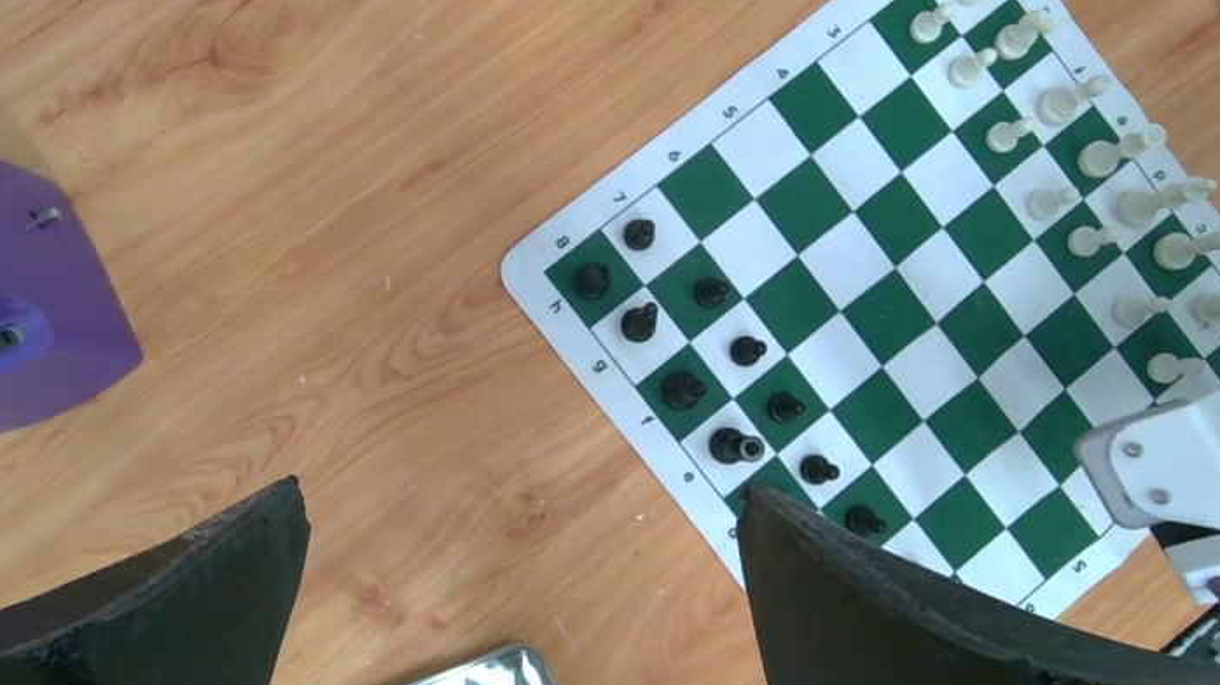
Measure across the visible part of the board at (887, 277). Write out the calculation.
True size ≈ 33.6 cm
Endpoints: (731, 77), (1112, 566)
Apparent size = √((1112 − 731)² + (566 − 77)²) = 620 px
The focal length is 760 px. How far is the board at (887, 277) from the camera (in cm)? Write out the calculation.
Distance from the camera = focal length × true size / apparent size = 760 × 33.6 / 620 = 41.2 cm
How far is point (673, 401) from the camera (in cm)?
38.2
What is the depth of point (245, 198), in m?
0.375
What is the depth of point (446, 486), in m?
0.382
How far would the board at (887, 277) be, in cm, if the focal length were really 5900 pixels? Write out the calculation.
Distance from the camera = focal length × true size / apparent size = 5900 × 33.6 / 620 = 319.7 cm
